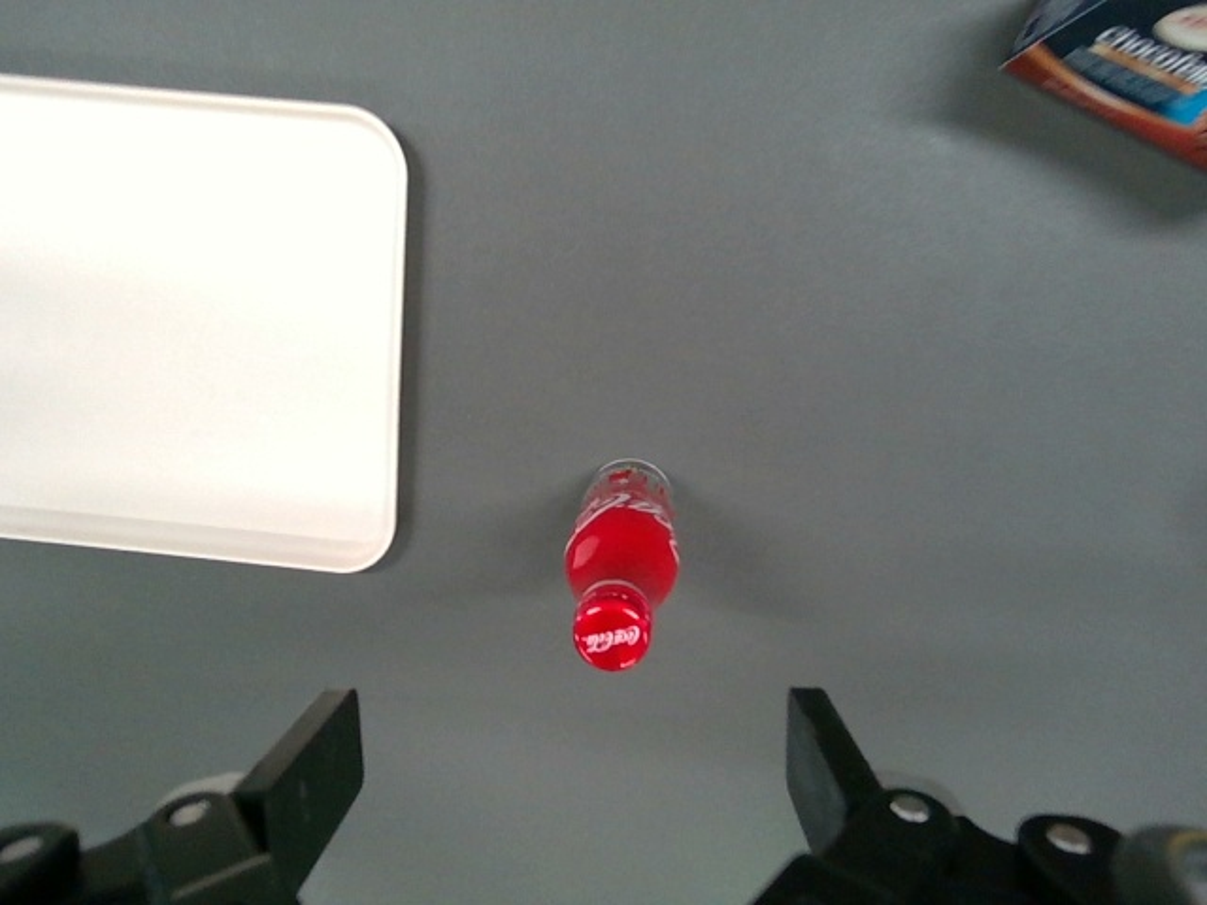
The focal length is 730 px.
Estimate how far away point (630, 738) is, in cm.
47.0
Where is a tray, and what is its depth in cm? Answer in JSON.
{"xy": [202, 244], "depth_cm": 41.7}
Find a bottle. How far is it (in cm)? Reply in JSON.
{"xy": [623, 555], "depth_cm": 30.0}
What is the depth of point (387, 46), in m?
0.394
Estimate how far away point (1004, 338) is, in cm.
41.3
